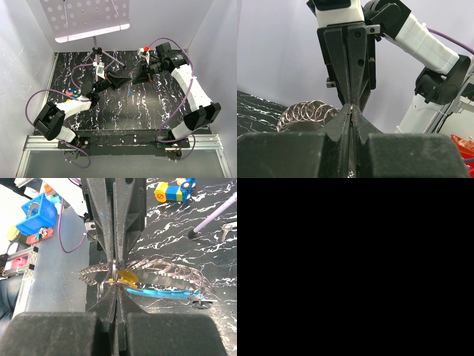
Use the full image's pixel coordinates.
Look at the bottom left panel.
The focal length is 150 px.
**Question:** How far away does pixel <194, 262> sit from the point where this was shot? In cm, please. Spell it out.
**Answer:** forty-two centimetres

**Question:** How far away does the purple stand leg @ <213, 215> sit from the point where this was shot? In cm, please. Spell it out.
**Answer:** thirty-six centimetres

**Question:** How far away does pixel <135, 216> sit from the point where this was shot? In cm, please. Spell it out.
**Answer:** sixteen centimetres

**Question:** How far away does the loose silver key @ <224, 231> sit from the point where this was shot? In cm, please. Spell it out.
**Answer:** forty-one centimetres

**Question:** How far away does pixel <227, 282> sit from the point where this was shot? In cm, please. Spell it out.
**Answer:** thirty-seven centimetres

**Question:** How far away does pixel <129, 309> sit from the point where this was shot? In cm, please. Spell it out.
**Answer:** eight centimetres

**Question:** From this vantage point, how far off is pixel <149, 241>? In cm, please. Spell it out.
**Answer:** fifty-two centimetres

**Question:** I'd like the distance from the camera to pixel <132, 198>. In cm, please. Spell it out.
**Answer:** sixteen centimetres

